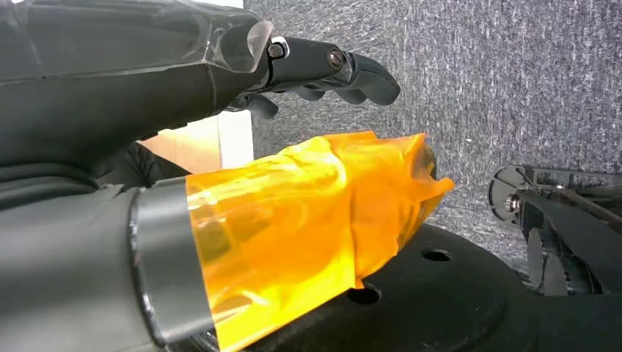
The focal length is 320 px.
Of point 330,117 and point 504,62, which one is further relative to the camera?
point 330,117

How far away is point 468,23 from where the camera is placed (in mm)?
512

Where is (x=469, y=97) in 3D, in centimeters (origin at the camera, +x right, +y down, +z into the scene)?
(26.3, -13.5, 52.6)

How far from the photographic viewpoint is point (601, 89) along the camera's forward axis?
40.3 centimetres

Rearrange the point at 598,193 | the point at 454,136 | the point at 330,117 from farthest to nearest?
the point at 330,117, the point at 454,136, the point at 598,193

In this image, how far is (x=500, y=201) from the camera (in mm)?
498

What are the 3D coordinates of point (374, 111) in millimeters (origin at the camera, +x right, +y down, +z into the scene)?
(134, -142, 672)

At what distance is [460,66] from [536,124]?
15.1 centimetres

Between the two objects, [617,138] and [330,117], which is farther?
[330,117]

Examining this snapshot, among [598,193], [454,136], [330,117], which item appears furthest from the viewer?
[330,117]

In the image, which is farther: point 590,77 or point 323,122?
point 323,122

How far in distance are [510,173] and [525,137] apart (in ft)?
0.19

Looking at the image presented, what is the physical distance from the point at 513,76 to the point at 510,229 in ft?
0.78

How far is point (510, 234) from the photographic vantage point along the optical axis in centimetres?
50.6

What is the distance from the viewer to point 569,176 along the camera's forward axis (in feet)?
1.38

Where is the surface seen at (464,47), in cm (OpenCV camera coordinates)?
(25.3, -21.6, 52.0)

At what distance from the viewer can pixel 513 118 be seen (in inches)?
18.90

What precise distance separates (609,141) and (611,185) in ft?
0.20

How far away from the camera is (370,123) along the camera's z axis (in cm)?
68.3

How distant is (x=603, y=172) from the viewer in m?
0.41

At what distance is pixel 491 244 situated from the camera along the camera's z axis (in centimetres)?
53.2

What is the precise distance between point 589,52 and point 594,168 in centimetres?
15.1

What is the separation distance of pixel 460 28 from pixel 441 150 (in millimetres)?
204
